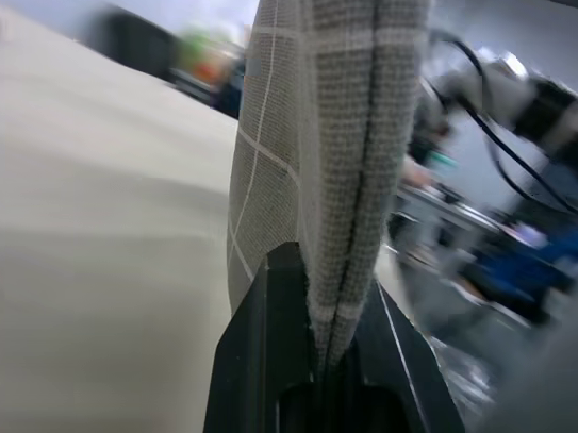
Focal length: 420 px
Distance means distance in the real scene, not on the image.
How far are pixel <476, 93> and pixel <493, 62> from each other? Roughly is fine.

Roughly 0.03 metres

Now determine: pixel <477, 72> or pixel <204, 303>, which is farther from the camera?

Pixel <477, 72>

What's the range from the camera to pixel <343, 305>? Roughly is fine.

Roughly 0.06 metres

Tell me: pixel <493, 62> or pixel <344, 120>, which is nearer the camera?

Pixel <344, 120>

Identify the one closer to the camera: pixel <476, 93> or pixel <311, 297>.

Pixel <311, 297>

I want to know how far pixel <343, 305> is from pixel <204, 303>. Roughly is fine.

Roughly 0.14 metres

